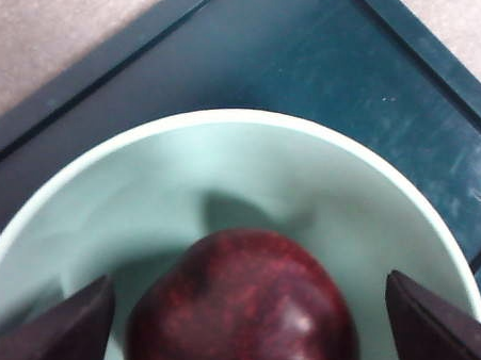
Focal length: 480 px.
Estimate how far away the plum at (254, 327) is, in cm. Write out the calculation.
True size ≈ 5.5 cm
Opposite edges: (126, 327), (354, 327)
Size in the image = 354 − 126 = 228 px
Distance = focal length × true size / size in the image = 480 × 5.5 / 228 = 11.6 cm
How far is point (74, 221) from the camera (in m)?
0.127
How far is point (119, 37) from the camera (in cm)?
18.1
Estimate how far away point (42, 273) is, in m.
0.124
